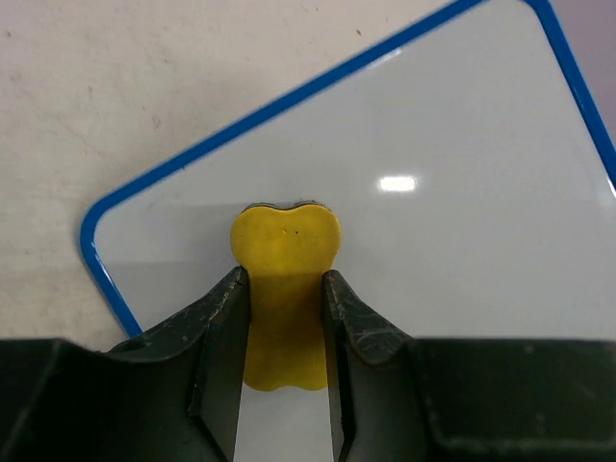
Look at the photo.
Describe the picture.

A black two-fingered gripper is around a yellow, peanut-shaped object over a glossy white board with a blue border.

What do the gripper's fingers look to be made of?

They look like black plastic or rubber.

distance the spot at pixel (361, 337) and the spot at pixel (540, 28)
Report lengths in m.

0.141 m

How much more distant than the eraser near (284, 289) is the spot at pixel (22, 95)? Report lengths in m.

0.025 m

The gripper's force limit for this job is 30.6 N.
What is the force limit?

30.6 N

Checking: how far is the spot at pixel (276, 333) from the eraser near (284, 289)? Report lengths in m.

0.018 m

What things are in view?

A yellow object with a pinched middle, a white board with a blue edge, and two black gripper fingers on a pale surface.

